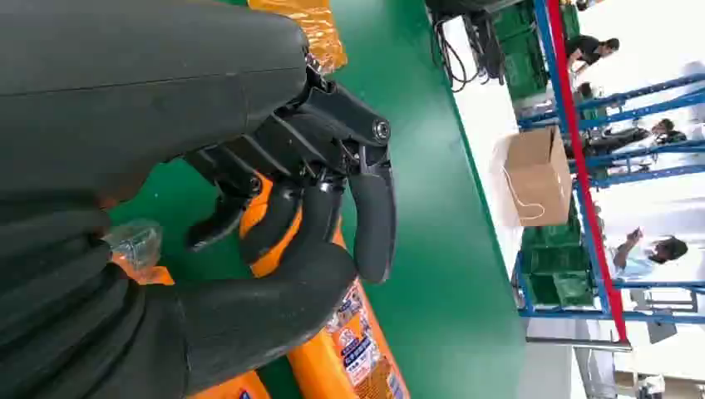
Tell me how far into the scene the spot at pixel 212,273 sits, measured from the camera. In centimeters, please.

26.1 centimeters or so.

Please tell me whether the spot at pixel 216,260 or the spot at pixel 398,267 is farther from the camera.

Looks like the spot at pixel 398,267.

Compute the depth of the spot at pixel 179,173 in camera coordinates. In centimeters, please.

Looks like 25.3 centimeters.

